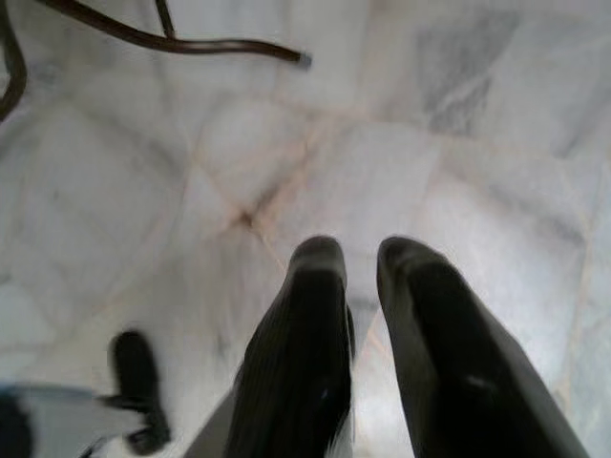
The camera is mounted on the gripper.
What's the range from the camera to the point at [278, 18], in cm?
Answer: About 72.1 cm.
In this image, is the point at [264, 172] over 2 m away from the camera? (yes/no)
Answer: No.
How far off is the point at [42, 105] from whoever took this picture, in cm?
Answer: About 83.9 cm.
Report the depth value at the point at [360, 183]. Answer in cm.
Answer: About 66.4 cm.
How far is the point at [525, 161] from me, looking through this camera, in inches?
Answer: About 25.3 in.
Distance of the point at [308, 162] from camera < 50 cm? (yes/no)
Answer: No.
